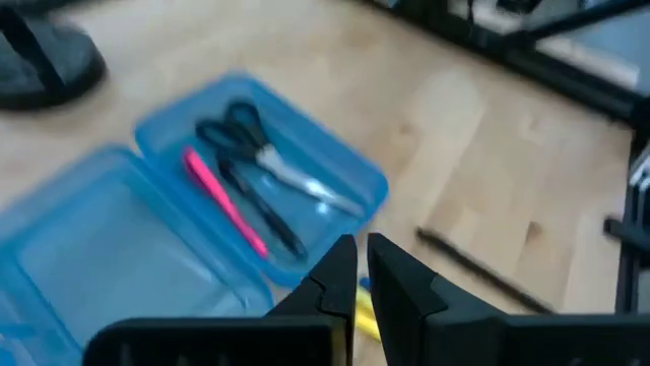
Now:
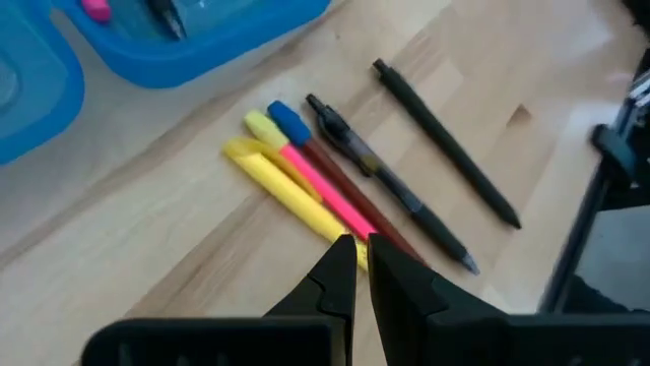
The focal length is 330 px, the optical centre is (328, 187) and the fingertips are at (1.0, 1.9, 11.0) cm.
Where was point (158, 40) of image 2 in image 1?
[293, 260]
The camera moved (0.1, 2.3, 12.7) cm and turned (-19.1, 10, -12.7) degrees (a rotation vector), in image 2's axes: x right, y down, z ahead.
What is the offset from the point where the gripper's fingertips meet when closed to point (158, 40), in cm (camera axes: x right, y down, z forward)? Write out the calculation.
Match in image 1: (293, 260)
Lens distortion: small
Corrected for the turn = (293, 260) rotated by (19.1, -10, 12.7) degrees = (230, 134)
Shift in y = 134 - 40 = 94 px
Pixels from centre = 134 - 187 = -53 px
Depth = (focal length * move down - pixels from centre * move ahead) / shift = (330 * 2.3 - (-53) * 12.7) / 94 = (759 - (-673.1)) / 94 = 1432.1 / 94 = 15.2 cm
Right of the camera = (x - centre x) * depth / focal length = (158 - 328) * 15.2 / 330 = -7.8 cm
Down from the camera = (y - centre y) * depth / focal length = (40 - 187) * 15.2 / 330 = -6.8 cm
Offset = (right, down, depth) - fingertips = (-7.8, -6.8, 15.2) - (1.0, 1.9, 11.0) = (-8.8, -8.7, 4.2) cm
Between the fingers? no
